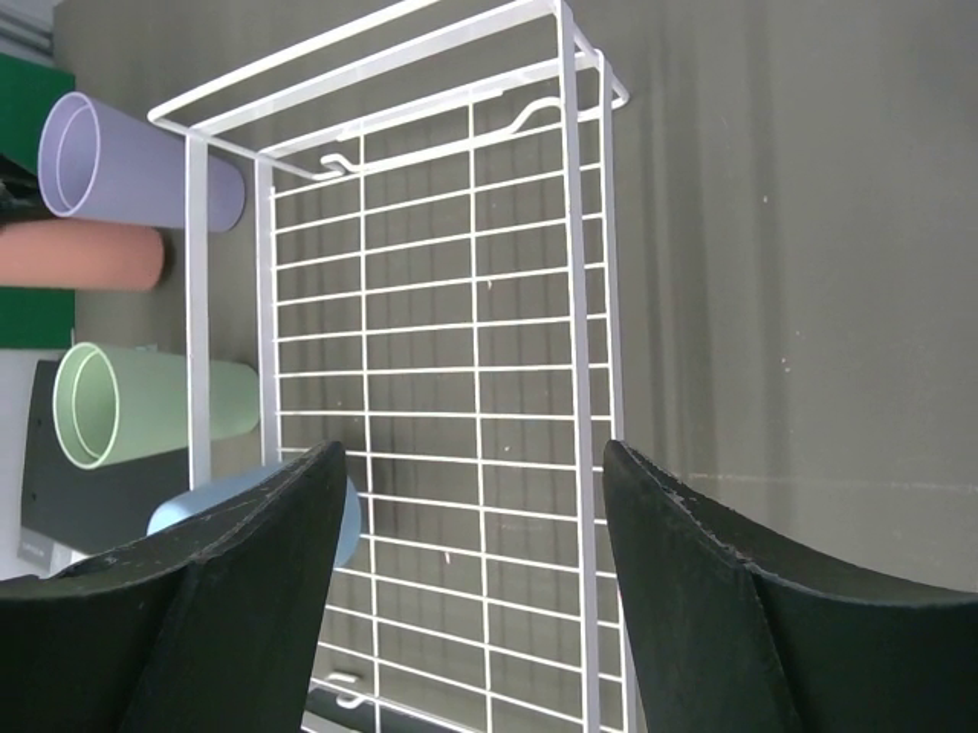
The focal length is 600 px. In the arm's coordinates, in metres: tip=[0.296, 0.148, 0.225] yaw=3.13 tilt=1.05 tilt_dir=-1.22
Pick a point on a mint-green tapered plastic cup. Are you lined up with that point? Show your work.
Mint-green tapered plastic cup: at (119, 397)
Spot straight below the gripper: (678, 432)
Error right in the image ≈ -0.326 m
Error up in the image ≈ 0.020 m
Image right, in the arm's axes = (cos(yaw), sin(yaw)) = (cos(3.13), sin(3.13)) = (-1.000, 0.012)
Image up, in the arm's axes = (-sin(yaw), cos(yaw)) = (-0.012, -1.000)
Move = error right · image right + error up · image up = -0.326 · (-1.000, 0.012) + 0.020 · (-0.012, -1.000) = (0.326, -0.024) m
Target = tip + move = (0.296, 0.148) + (0.326, -0.024) = (0.622, 0.124) m
Distance to move = √(0.326² + (-0.024)²) = 0.327 m
Lined up (within 0.02 m)? 0.327 ≥ 0.02, so no
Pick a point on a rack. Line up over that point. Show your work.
Rack: at (436, 275)
Spot straight below the gripper: (678, 432)
Error right in the image ≈ -0.159 m
Error up in the image ≈ 0.105 m
Image right, in the arm's axes = (cos(yaw), sin(yaw)) = (cos(3.13), sin(3.13)) = (-1.000, 0.012)
Image up, in the arm's axes = (-sin(yaw), cos(yaw)) = (-0.012, -1.000)
Move = error right · image right + error up · image up = -0.159 · (-1.000, 0.012) + 0.105 · (-0.012, -1.000) = (0.158, -0.107) m
Target = tip + move = (0.296, 0.148) + (0.158, -0.107) = (0.454, 0.041) m
Distance to move = √(0.158² + (-0.107)²) = 0.191 m
Lined up already (within 0.02 m)? 0.191 ≥ 0.02, so no
